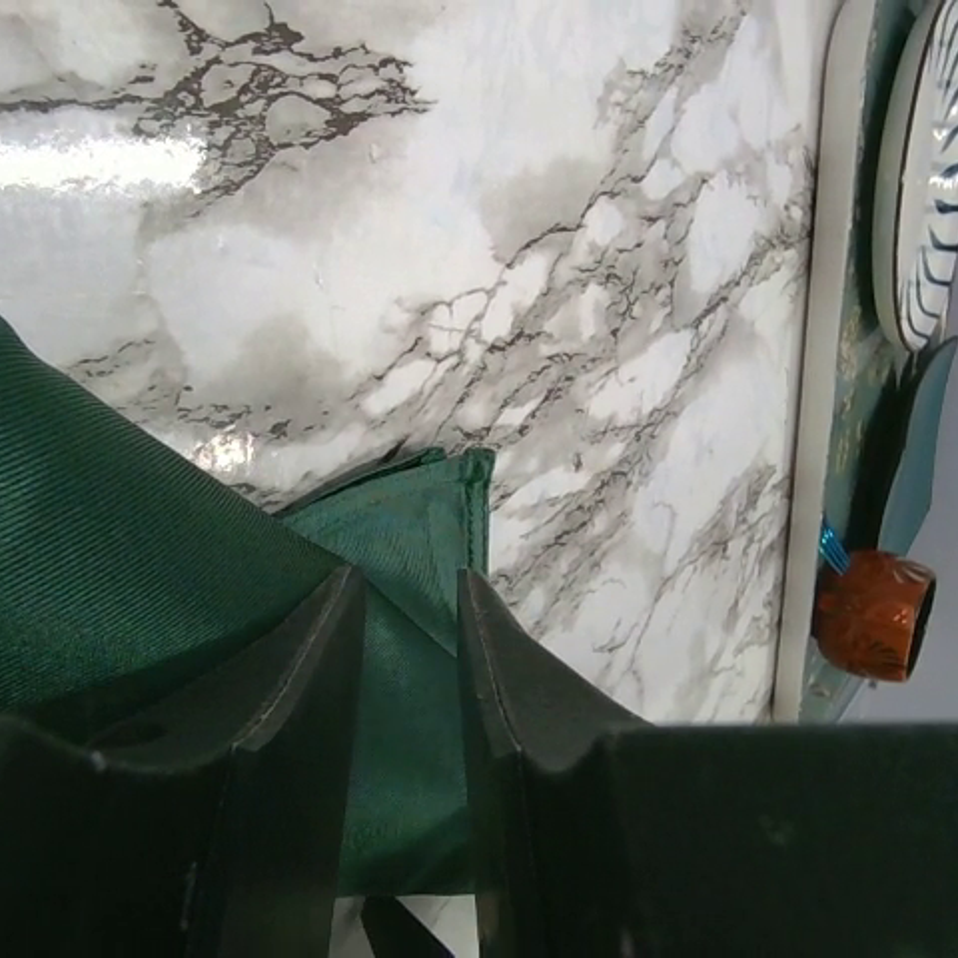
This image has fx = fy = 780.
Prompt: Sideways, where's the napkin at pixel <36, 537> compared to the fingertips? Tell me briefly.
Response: It comes to 5.1 centimeters to the left.

